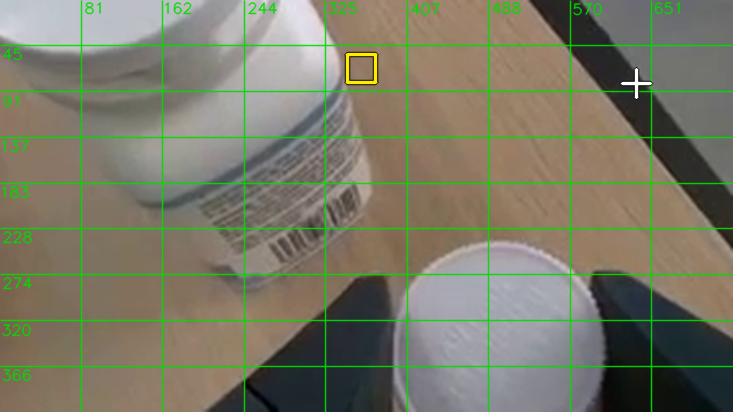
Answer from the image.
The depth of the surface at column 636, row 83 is 48.0 in.
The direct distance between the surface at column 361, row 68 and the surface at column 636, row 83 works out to 44.2 in.
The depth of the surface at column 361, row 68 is 7.2 in.
